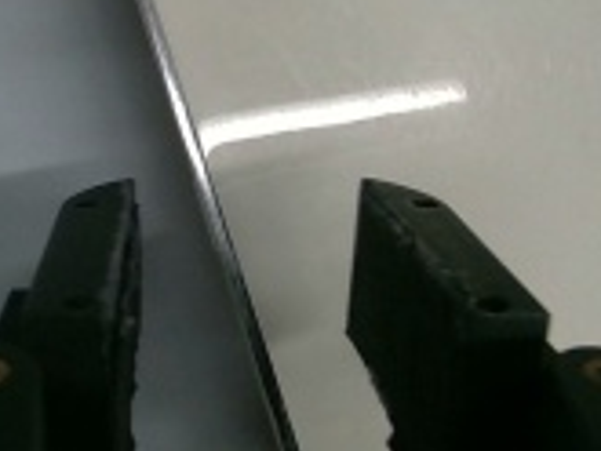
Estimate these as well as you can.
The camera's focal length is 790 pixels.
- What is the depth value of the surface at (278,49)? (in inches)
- 5.5 in.
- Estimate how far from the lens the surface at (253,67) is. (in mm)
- 138 mm.
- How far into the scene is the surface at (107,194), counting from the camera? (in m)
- 0.095 m.
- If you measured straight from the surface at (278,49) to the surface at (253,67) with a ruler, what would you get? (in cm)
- 0.6 cm.
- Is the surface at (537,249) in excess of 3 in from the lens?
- Yep.
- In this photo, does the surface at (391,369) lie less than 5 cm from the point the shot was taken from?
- Nope.
